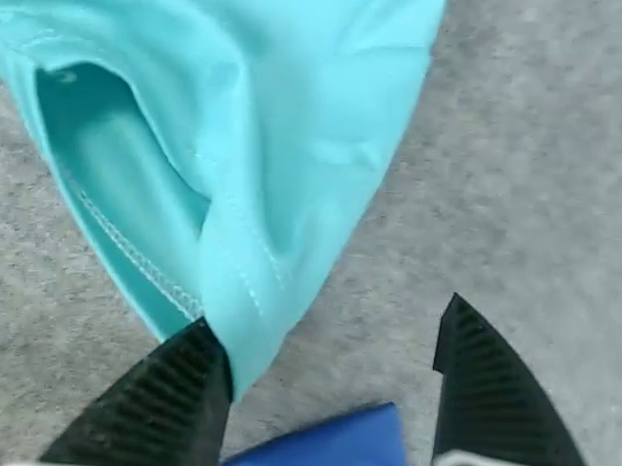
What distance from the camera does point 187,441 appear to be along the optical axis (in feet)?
0.29

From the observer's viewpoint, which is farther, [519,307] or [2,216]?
[519,307]

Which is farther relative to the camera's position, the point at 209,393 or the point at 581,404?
the point at 581,404

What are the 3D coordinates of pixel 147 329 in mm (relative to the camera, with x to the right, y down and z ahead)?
(-82, 48, 256)

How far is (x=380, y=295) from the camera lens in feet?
0.94

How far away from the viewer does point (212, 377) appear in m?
0.10

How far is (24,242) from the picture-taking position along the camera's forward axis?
230 mm

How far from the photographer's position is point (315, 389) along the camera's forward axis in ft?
0.96

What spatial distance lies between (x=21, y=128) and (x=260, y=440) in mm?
200

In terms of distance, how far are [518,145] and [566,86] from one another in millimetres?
37

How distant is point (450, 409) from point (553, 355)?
270 millimetres

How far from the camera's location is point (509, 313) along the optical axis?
0.31m

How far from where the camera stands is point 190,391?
0.10 m

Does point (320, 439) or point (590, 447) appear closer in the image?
point (320, 439)

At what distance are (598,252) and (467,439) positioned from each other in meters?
0.27

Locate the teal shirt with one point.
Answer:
(241, 143)

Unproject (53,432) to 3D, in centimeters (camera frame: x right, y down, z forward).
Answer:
(-13.1, 10.1, 25.9)

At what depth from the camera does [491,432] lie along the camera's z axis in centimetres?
8.6
